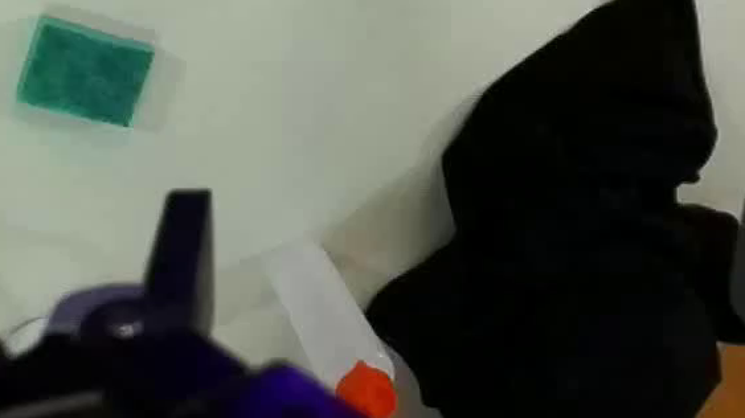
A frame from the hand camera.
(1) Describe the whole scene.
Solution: A pale surface holds a small green sponge-like block at the upper left and a large heap of black fabric on the right. Between them, near the bottom, lies a whitish, translucent bottle or tube with an orange-red tip. Dark gripper parts, blurred and tinged with purple, fill the lower left.
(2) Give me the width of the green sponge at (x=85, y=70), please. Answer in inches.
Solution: approx. 3.3 inches
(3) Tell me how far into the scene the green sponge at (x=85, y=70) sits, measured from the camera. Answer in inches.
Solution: approx. 26.6 inches
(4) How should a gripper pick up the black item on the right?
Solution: It should pinch a raised fold and lift slowly, since the item looks like soft, limp fabric.
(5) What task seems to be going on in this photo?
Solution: A robot or hand-held gripper seems to be getting ready to pick up or tidy items on a pale surface.
